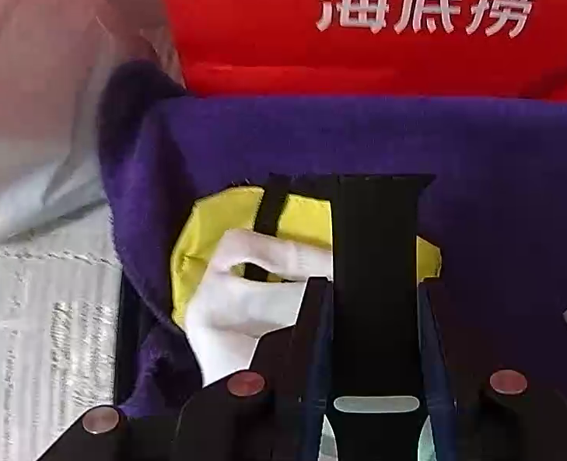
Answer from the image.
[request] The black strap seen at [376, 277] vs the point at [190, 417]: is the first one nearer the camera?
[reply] Nope
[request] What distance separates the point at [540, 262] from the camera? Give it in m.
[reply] It's 0.215 m away.
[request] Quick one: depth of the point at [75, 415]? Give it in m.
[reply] Roughly 0.195 m.
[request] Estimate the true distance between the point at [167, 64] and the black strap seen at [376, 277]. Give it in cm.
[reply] roughly 17.0 cm
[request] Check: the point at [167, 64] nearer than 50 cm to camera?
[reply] Yep
